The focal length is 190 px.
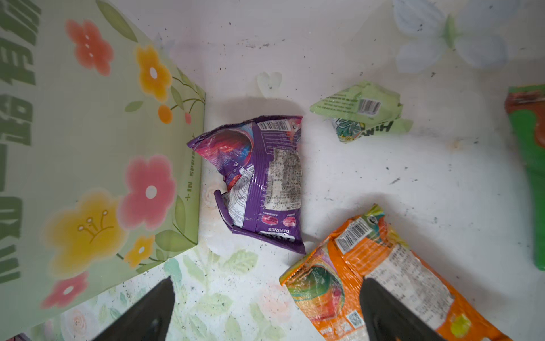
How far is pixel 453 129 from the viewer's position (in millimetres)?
184

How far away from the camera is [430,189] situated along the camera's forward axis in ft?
0.620

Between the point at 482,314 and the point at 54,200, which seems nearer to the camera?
the point at 54,200

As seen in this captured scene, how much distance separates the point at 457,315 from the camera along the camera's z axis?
155mm

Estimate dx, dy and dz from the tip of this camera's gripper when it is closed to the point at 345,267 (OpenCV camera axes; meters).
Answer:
(0.073, 0.024, 0.081)

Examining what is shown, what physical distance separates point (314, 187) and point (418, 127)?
0.118m

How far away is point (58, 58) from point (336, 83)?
0.755 ft

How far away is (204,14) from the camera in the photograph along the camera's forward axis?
278 millimetres

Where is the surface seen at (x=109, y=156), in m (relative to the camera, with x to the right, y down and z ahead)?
(-0.116, -0.017, 0.140)

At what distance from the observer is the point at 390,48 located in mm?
202

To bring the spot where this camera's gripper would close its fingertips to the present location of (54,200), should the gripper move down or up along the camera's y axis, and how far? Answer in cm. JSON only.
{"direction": "up", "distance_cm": 4.0}

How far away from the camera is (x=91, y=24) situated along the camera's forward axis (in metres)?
0.124

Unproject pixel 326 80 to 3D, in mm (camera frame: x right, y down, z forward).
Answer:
(69, -109, 222)

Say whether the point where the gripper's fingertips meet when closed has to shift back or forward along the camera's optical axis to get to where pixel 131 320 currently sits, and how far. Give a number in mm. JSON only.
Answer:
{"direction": "back", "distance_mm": 27}

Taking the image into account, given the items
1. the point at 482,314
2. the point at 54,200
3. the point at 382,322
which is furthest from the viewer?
the point at 482,314

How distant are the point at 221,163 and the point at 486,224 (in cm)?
25.9

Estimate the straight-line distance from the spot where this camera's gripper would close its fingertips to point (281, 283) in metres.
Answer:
0.131

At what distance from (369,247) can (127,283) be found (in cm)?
37.0

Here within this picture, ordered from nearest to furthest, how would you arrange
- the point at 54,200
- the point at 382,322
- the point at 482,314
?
1. the point at 382,322
2. the point at 54,200
3. the point at 482,314

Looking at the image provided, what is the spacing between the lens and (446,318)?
15.4 cm

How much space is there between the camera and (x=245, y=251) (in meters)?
0.250

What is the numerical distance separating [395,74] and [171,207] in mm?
275

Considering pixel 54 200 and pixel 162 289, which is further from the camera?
pixel 54 200

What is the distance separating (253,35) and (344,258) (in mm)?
275

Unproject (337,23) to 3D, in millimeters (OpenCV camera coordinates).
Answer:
(81, -170, 220)

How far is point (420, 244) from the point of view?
0.190 meters

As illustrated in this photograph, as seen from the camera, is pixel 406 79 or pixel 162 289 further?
pixel 406 79
